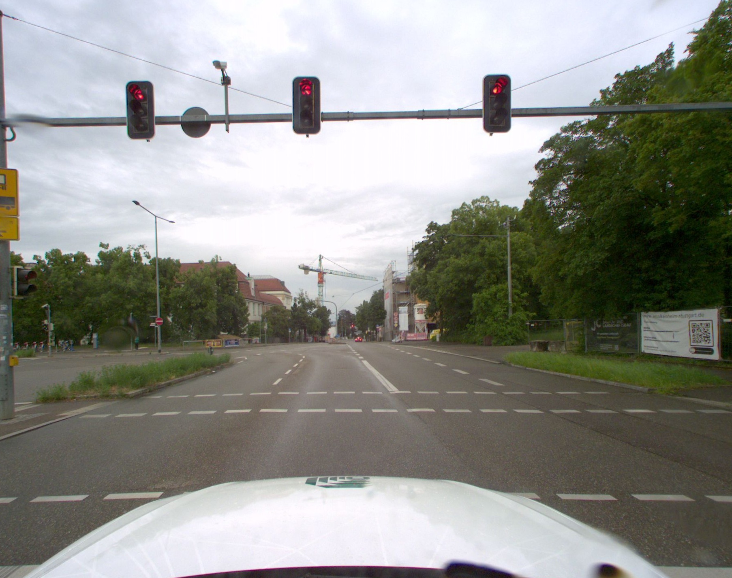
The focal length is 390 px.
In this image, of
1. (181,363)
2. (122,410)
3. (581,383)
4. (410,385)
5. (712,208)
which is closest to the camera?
(122,410)

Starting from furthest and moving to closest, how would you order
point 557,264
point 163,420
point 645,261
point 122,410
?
1. point 557,264
2. point 645,261
3. point 122,410
4. point 163,420

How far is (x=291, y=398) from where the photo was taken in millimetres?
8579

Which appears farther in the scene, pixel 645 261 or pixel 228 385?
pixel 645 261

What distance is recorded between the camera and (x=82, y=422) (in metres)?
6.47

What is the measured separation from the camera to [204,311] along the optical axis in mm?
48850

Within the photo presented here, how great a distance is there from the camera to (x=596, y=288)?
66.3 ft

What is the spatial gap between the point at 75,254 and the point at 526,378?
55624mm

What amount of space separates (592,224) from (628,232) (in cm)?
159

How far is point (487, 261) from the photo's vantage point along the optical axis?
3807cm

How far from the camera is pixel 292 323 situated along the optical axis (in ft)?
252

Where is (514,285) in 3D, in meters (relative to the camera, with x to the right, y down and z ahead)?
(13.36, -0.19, 37.53)

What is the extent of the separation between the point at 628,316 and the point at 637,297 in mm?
1498

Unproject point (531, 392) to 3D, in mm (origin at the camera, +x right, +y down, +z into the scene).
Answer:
(4010, 2522, 9832)

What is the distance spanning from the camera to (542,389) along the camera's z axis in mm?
10457

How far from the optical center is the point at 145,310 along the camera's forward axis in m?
50.9

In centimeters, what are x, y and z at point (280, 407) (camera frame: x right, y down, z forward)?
(-171, 233, 751)

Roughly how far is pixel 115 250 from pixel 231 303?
19.1 meters

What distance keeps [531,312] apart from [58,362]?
41.6 meters

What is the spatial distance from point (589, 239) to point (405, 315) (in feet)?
176

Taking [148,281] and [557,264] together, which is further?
[148,281]

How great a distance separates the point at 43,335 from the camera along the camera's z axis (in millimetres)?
46404

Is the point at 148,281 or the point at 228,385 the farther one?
the point at 148,281
